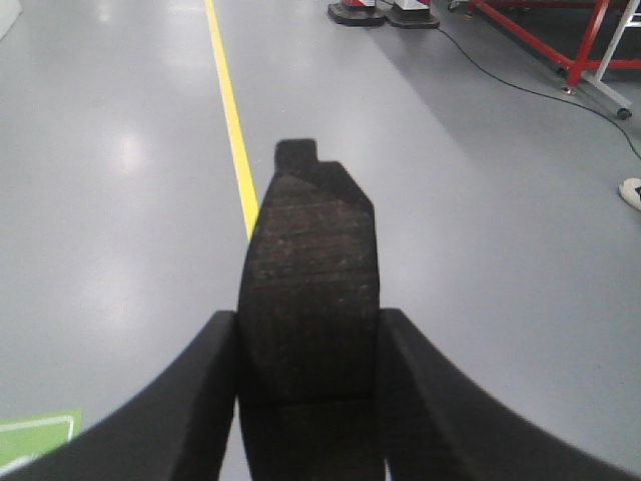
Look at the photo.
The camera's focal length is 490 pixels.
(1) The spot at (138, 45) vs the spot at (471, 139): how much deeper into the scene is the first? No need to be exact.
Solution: 52 centimetres
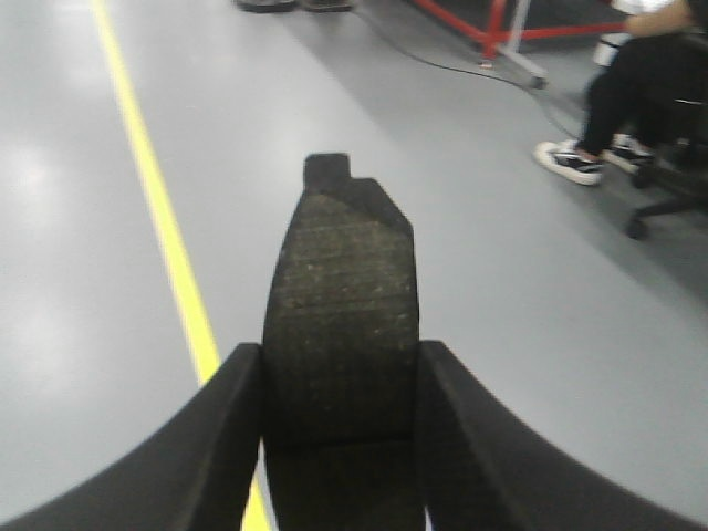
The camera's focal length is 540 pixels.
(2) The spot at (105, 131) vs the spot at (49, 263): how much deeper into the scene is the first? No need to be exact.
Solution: 61 centimetres
